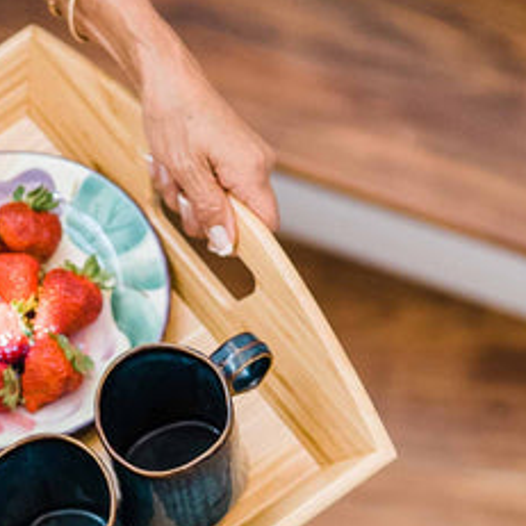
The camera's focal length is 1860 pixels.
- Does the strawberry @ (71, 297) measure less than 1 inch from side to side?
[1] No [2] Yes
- [1] No
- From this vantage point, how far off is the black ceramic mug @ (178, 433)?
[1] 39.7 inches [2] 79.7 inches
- [1] 39.7 inches
